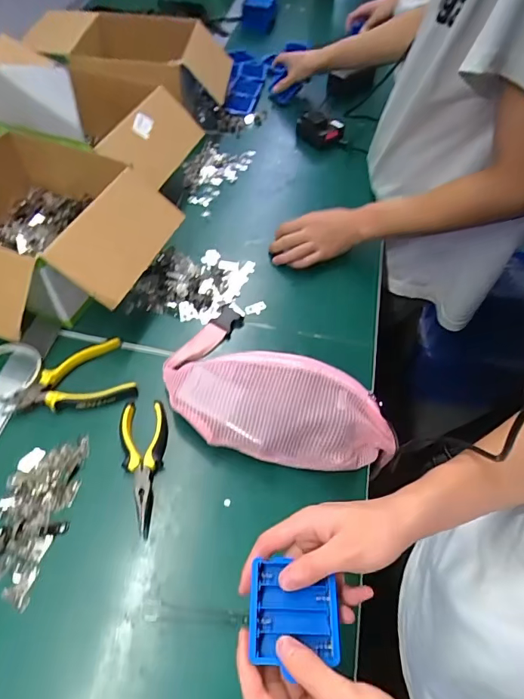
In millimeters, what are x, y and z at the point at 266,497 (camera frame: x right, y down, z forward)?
(6, 170, 519)

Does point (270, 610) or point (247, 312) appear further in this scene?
point (247, 312)

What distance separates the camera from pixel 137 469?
1.667 ft

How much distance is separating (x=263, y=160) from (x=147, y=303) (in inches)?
15.27

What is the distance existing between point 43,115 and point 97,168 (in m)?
0.09

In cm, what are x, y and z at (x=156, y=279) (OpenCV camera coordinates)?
(-16.2, -10.7, 69.2)

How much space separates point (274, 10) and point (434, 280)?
0.62m

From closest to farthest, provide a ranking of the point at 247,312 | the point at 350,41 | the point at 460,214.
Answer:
the point at 460,214, the point at 247,312, the point at 350,41

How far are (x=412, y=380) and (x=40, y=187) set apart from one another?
1031 mm

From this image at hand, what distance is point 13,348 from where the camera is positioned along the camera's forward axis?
0.61m

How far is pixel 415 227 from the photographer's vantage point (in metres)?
0.62

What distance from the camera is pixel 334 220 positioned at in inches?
26.40

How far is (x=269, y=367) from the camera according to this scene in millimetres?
544

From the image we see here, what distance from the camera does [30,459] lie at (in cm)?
52.7

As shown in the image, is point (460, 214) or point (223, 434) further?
point (460, 214)

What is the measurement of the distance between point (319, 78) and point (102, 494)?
77.8 centimetres

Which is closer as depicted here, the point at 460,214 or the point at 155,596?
the point at 155,596

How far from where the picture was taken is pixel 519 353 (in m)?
1.27

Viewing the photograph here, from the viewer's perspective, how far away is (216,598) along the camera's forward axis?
45.7 cm

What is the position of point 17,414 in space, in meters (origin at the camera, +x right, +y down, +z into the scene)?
(-0.298, 0.080, 0.550)

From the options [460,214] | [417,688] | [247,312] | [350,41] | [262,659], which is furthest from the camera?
[350,41]

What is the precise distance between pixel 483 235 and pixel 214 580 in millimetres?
581

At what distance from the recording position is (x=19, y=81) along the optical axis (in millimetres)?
565
